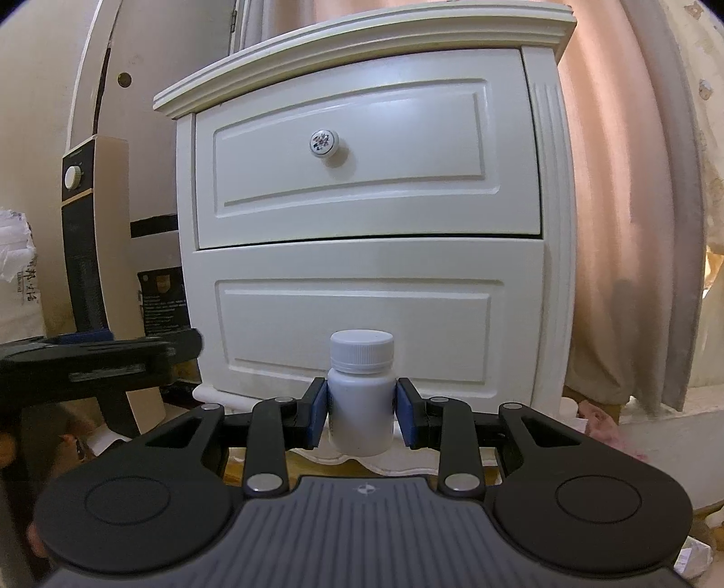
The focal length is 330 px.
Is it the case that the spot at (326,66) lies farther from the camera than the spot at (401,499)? Yes
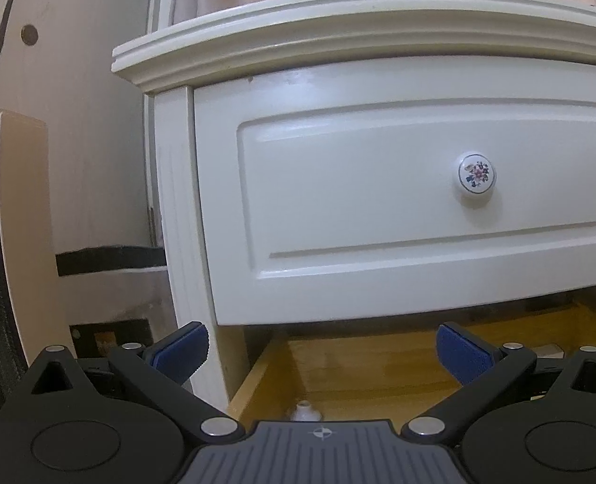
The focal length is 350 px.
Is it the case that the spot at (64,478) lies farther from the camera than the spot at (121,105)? No
